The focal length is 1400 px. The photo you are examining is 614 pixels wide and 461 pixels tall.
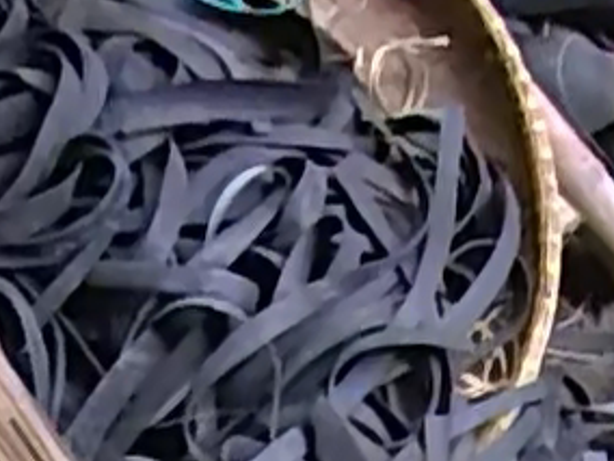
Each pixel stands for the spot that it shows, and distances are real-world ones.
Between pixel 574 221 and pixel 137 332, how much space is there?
0.940 feet

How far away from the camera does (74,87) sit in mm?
750

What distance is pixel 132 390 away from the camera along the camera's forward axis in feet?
2.303

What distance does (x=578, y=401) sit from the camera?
0.777 metres

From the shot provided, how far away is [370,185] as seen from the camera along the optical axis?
2.502 ft

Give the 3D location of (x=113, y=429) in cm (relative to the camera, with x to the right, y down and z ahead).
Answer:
(-9.5, 9.8, 70.0)

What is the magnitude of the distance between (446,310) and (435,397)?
0.180 ft

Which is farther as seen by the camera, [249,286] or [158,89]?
[158,89]

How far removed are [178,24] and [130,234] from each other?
14.4 cm

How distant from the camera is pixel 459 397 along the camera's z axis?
70.7cm

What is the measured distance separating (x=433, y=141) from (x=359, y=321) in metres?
0.164

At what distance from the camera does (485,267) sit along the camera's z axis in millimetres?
746

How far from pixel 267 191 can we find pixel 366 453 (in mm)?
162

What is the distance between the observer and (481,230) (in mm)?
750

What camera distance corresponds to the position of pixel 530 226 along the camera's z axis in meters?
0.784

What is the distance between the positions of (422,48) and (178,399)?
271mm

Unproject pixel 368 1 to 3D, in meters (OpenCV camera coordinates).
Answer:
(0.039, -0.141, 0.874)

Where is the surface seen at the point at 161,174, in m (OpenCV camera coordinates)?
(-0.079, -0.030, 0.784)

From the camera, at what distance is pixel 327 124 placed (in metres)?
0.791
